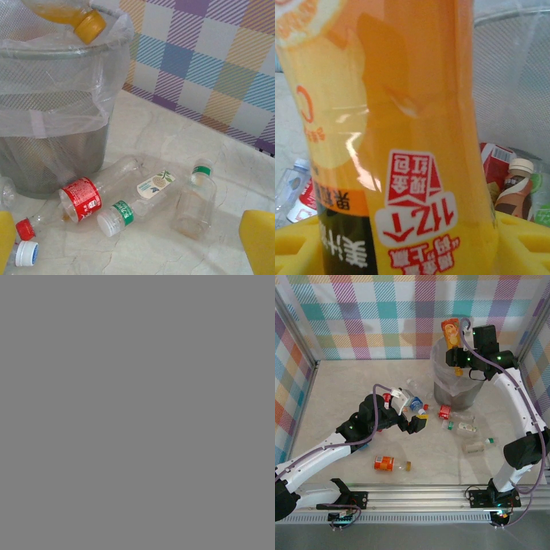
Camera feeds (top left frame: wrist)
Prompt: Sideways and up-down adjustment to point the claw at the cap @ (88, 24), in cm? Answer in a sentence.
Response: For a straight-on approach to the cap @ (88, 24), shift the end effector 3.6 centimeters left and 7.7 centimeters up.

Prompt: Calculate the gripper-frame translation, excluding approach, that aligns the gripper with the loose liner @ (31, 86). Use cm. Answer in a sentence.
Response: The alignment correction needed for the loose liner @ (31, 86) in the gripper's frame is 9.7 centimeters left and 1.9 centimeters up.

Prompt: How far does the red-label bottle @ (82, 197) sit to either side of the jaws, in cm? Answer in a sentence.
Response: The sideways correction needed to align the end effector with the red-label bottle @ (82, 197) is 6.8 centimeters left.

Prompt: How far in front of the tool tip does the red-label bottle @ (82, 197) sit along the gripper's axis, ignoring sideways offset, in cm? Answer in a sentence.
Response: Ignoring sideways offset, the red-label bottle @ (82, 197) is ahead of the fingertips along the approach axis by 20.8 centimeters.

